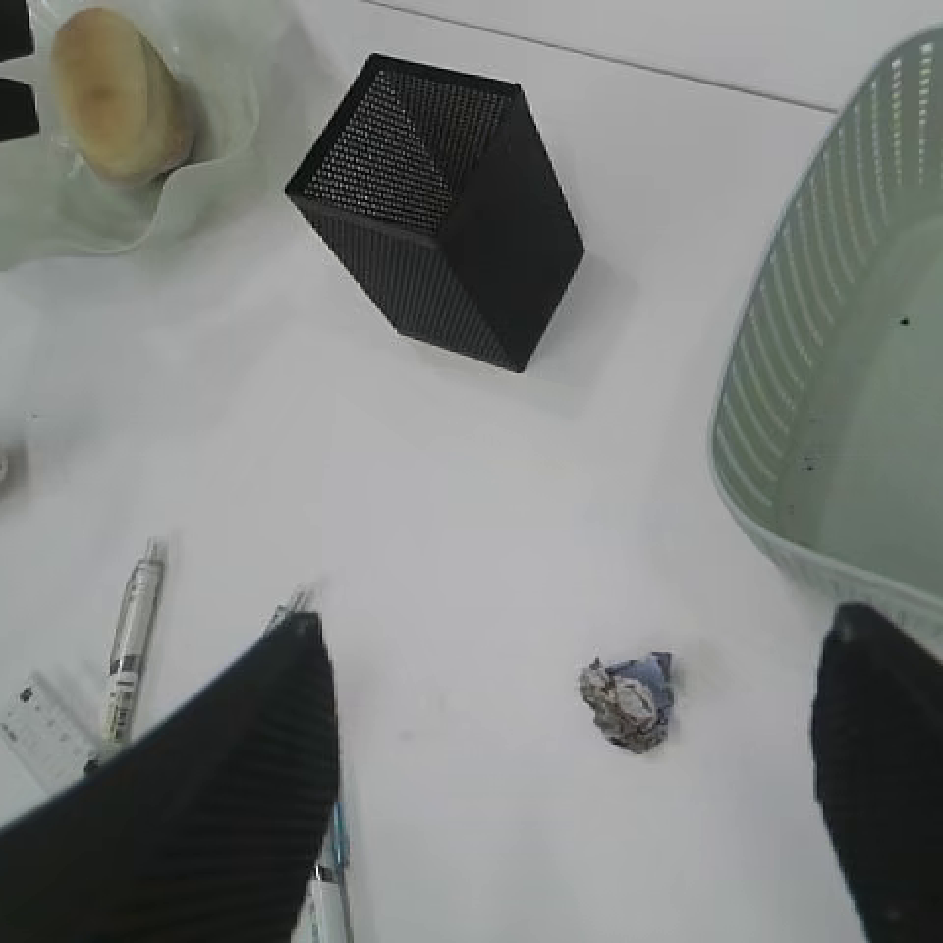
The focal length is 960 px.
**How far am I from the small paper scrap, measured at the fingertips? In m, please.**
0.241

